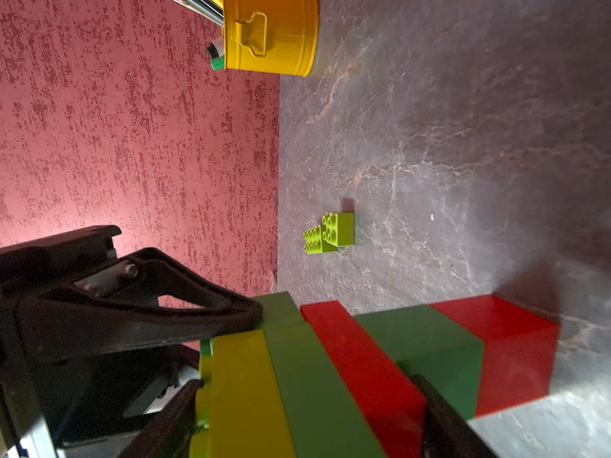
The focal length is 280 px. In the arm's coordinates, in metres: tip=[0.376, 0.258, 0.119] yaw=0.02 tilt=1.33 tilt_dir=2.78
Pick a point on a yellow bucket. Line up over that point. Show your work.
Yellow bucket: at (271, 21)
Where the gripper would land: (538, 358)
Gap right in the picture ≈ -0.265 m
Gap up in the picture ≈ 0.264 m
Picture right, in the arm's axes = (cos(yaw), sin(yaw)) = (cos(0.02), sin(0.02)) = (1.000, 0.020)
Picture up, in the arm's axes = (-sin(yaw), cos(yaw)) = (-0.020, 1.000)
Move = gap right × picture right + gap up × picture up = -0.265 × (1.000, 0.020) + 0.264 × (-0.020, 1.000) = (-0.270, 0.259) m
New position = tip + move = (0.376, 0.258) + (-0.270, 0.259) = (0.106, 0.517) m
Distance to move = √((-0.270)² + 0.259²) = 0.374 m
Already lined up (within 0.02 m)? 0.374 ≥ 0.02, so no
